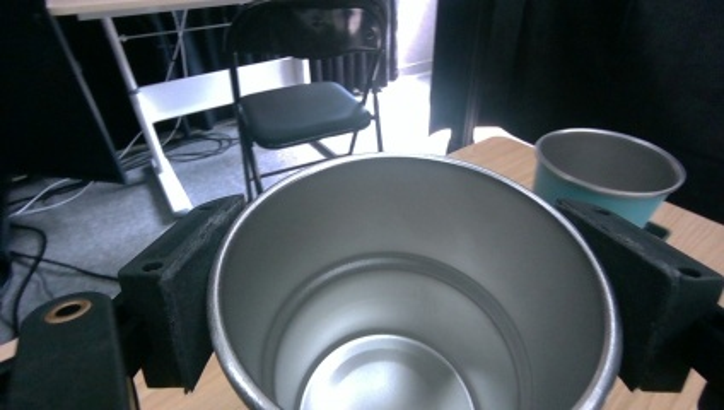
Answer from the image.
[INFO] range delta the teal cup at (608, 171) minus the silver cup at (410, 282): 0.163 m.
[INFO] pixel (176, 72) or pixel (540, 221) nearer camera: Pixel (540, 221).
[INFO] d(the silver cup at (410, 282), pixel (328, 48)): 0.958 m.
